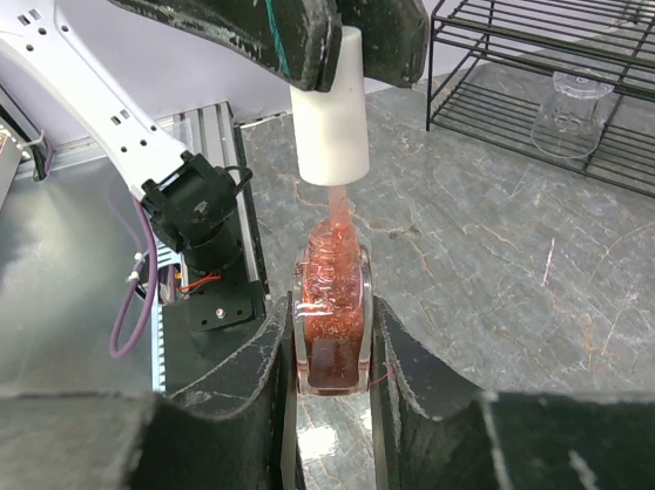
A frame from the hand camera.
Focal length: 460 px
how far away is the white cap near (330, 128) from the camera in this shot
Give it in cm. 9.3 cm
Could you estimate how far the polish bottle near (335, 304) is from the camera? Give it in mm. 113 mm
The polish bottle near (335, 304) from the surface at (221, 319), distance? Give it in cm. 41.2 cm
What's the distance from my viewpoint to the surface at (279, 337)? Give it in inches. 4.6 in
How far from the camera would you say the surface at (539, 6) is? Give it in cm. 71.8 cm
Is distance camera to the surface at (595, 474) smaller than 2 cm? No
